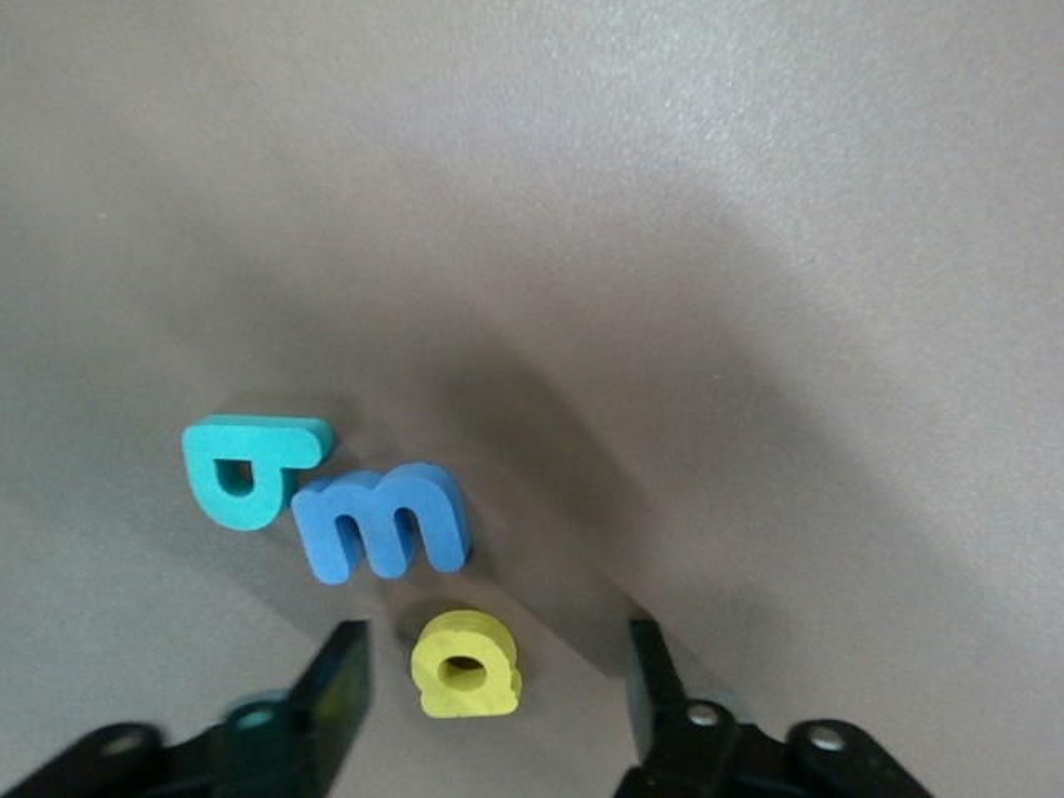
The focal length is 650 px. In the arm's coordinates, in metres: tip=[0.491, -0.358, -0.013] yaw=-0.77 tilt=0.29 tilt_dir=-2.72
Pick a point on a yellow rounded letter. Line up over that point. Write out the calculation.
Yellow rounded letter: at (467, 665)
Where the gripper would land: (496, 649)
Gap right in the image ~ -0.006 m
Gap up in the image ~ -0.002 m
Image right, in the arm's axes = (cos(yaw), sin(yaw)) = (cos(-0.77), sin(-0.77)) = (0.718, -0.696)
Image up, in the arm's axes = (-sin(yaw), cos(yaw)) = (0.696, 0.718)
Move = gap right * image right + gap up * image up = -0.006 * (0.718, -0.696) + (-0.002) * (0.696, 0.718) = (-0.006, 0.003) m
New position = tip + move = (0.491, -0.358) + (-0.006, 0.003) = (0.485, -0.355) m
Length of the move = sqrt((-0.006)**2 + 0.003**2) = 0.007 m
Lined up already (within 0.02 m)? 0.007 < 0.02, so yes
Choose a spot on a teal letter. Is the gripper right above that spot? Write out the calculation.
Teal letter: at (248, 471)
Where the gripper would land: (496, 649)
Gap right in the image ~ -0.054 m
Gap up in the image ~ 0.052 m
Image right, in the arm's axes = (cos(yaw), sin(yaw)) = (cos(-0.77), sin(-0.77)) = (0.718, -0.696)
Image up, in the arm's axes = (-sin(yaw), cos(yaw)) = (0.696, 0.718)
Move = gap right * image right + gap up * image up = -0.054 * (0.718, -0.696) + 0.052 * (0.696, 0.718) = (-0.003, 0.075) m
New position = tip + move = (0.491, -0.358) + (-0.003, 0.075) = (0.488, -0.283) m
Length of the move = sqrt((-0.003)**2 + 0.075**2) = 0.075 m
Lined up (within 0.02 m)? 0.075 >= 0.02, so no
